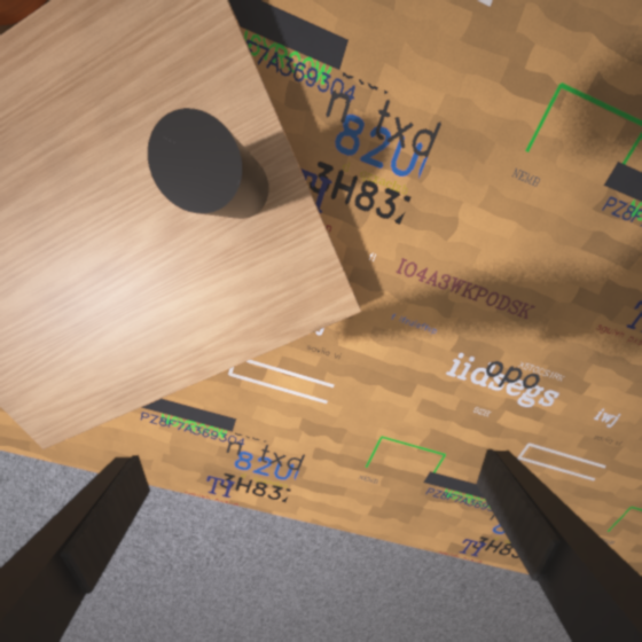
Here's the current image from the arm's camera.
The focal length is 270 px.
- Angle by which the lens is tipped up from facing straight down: 19°
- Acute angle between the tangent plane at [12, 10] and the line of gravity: 2°
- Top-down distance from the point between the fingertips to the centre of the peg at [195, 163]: 0.10 meters
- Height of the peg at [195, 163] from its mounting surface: 0.05 meters
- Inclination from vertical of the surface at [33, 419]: 90°
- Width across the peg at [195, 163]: 0.03 meters
